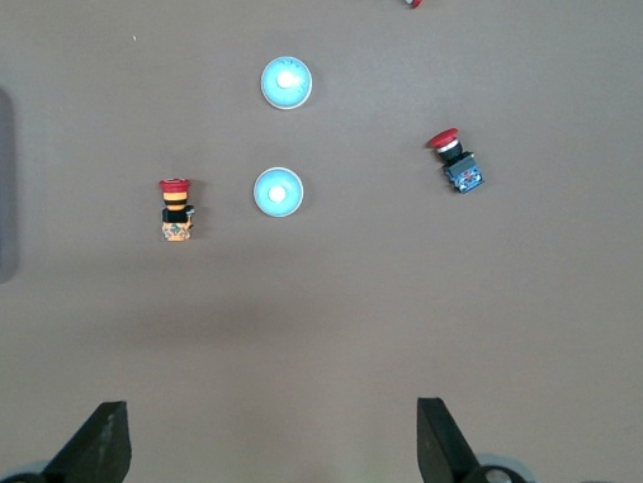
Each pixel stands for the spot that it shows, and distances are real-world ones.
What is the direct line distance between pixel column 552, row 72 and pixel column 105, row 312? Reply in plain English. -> 0.669 m
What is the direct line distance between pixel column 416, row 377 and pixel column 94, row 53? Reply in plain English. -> 0.606 m
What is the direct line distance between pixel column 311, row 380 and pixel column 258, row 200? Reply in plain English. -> 0.263 m
